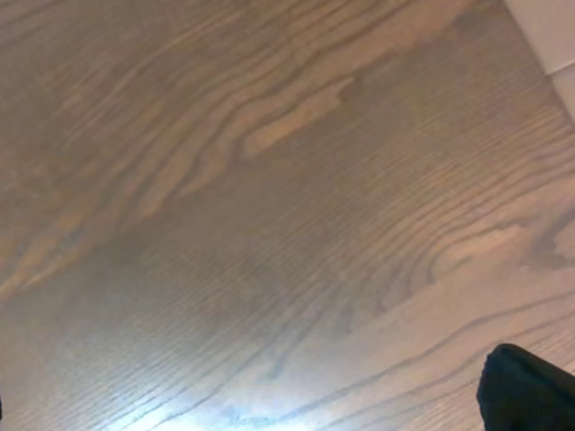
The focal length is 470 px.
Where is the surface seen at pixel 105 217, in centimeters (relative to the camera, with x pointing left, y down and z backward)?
(15.9, 0.2, -39.5)

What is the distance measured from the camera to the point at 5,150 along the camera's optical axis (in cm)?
38.2

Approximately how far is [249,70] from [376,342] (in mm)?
267

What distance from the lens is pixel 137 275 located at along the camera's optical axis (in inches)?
15.71

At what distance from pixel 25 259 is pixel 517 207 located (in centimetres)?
44.1

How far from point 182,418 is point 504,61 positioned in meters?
0.430

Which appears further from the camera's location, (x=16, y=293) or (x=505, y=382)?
(x=16, y=293)

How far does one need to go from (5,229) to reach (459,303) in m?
0.408

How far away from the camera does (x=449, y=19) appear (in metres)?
0.449

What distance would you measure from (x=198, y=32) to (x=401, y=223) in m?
0.246

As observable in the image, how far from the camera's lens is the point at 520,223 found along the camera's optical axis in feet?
1.498

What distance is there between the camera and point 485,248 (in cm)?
45.1

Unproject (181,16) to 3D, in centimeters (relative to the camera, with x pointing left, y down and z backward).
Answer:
(9.4, -17.5, -40.9)

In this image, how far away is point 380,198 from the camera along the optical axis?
0.436 m

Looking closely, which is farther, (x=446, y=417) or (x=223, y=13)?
(x=446, y=417)

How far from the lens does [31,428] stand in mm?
382

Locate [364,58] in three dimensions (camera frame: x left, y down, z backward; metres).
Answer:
(-0.067, -0.139, -0.435)

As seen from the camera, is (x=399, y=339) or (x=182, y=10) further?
(x=399, y=339)

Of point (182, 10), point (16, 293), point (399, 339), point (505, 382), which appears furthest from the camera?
point (399, 339)

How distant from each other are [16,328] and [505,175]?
45.6 centimetres

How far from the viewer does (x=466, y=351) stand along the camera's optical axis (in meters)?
0.447

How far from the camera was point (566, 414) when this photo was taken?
7.7 centimetres

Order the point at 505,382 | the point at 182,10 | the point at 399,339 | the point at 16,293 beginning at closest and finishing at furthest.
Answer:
the point at 505,382
the point at 16,293
the point at 182,10
the point at 399,339
